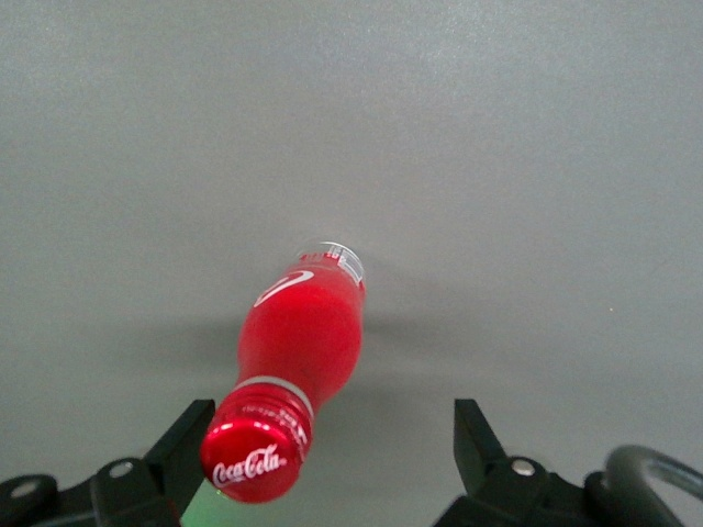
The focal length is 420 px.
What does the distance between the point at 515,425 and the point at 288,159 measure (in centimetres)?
25.0

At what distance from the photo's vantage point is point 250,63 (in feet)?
0.847

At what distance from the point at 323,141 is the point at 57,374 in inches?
10.04

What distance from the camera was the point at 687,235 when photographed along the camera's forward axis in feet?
0.921

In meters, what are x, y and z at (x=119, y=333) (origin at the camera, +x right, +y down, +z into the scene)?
(-0.168, 0.049, 0.297)

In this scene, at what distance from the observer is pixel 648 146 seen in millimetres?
268

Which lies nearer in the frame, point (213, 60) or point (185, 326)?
point (213, 60)

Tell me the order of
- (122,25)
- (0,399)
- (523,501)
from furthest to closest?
(0,399), (122,25), (523,501)

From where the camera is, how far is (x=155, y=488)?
0.298ft

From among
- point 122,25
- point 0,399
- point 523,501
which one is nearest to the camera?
point 523,501

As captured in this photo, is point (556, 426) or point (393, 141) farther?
point (556, 426)

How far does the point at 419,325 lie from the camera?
0.968ft

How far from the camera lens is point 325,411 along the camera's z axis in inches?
12.21

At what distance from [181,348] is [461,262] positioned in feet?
0.672

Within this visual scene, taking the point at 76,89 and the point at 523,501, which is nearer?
the point at 523,501

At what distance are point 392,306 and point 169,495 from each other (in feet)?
0.660

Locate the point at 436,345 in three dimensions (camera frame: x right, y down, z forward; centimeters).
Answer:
(5.6, 5.7, 29.8)

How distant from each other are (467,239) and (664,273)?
139mm

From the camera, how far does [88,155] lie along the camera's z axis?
27.1 centimetres

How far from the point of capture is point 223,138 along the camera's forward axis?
26.8cm

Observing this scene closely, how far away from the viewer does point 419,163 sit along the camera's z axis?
27.1cm

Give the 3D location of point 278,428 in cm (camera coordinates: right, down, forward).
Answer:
(-2.0, 4.2, 10.7)

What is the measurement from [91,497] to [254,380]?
0.149 ft
